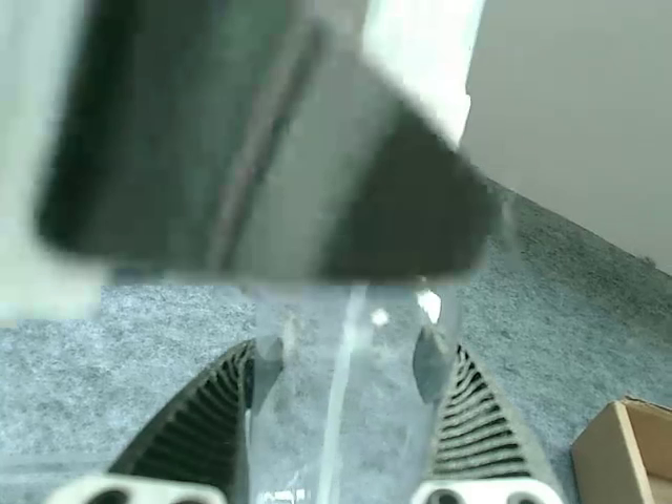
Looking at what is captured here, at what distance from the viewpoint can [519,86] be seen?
40.6cm

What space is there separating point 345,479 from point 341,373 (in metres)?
0.03

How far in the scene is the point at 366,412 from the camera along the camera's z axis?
10.6 cm

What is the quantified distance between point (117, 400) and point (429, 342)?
15.2 cm

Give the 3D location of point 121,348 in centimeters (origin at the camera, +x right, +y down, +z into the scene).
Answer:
(-10.3, 4.4, 21.7)

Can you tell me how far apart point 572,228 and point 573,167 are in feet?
0.17

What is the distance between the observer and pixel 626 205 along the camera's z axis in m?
0.39

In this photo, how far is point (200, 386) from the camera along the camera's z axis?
9.6 centimetres

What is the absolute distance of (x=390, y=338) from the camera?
0.10 meters

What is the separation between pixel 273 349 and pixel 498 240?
0.30 metres

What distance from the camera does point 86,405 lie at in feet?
0.63

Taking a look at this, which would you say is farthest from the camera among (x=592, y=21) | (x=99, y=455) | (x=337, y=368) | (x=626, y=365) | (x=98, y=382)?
(x=592, y=21)

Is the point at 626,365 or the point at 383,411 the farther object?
the point at 626,365

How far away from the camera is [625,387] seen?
0.912 feet

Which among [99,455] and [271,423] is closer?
[271,423]

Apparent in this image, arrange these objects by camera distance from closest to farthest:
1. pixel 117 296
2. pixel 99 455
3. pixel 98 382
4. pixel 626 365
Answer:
pixel 99 455
pixel 98 382
pixel 117 296
pixel 626 365

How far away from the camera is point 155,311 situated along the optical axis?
237 millimetres

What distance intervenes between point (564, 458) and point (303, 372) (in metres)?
0.19

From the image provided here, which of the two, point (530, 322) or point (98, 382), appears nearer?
point (98, 382)

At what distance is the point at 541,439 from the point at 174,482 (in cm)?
21.0

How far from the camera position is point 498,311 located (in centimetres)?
30.3

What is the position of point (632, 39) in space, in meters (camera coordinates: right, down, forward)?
(0.209, -0.156, 0.346)

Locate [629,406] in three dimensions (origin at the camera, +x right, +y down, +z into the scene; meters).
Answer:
(0.125, 0.069, 0.211)
